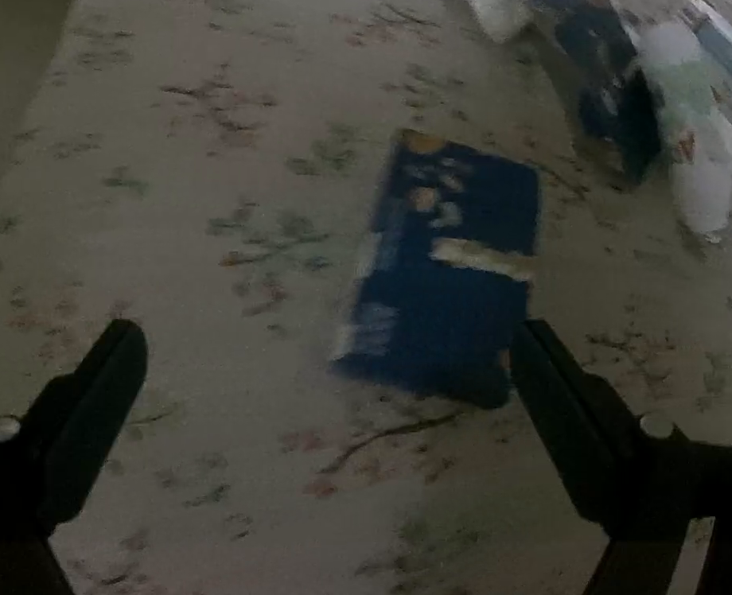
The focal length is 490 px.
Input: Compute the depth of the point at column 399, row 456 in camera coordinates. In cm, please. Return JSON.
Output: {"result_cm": 16.3}
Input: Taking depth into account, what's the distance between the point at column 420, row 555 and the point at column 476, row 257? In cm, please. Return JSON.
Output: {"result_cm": 10.5}
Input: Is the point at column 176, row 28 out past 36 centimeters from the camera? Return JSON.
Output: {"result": false}
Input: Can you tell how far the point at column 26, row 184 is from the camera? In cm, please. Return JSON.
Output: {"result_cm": 17.0}
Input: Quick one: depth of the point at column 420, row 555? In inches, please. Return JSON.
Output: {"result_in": 6.0}
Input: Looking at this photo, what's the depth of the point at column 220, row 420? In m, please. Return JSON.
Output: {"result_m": 0.156}
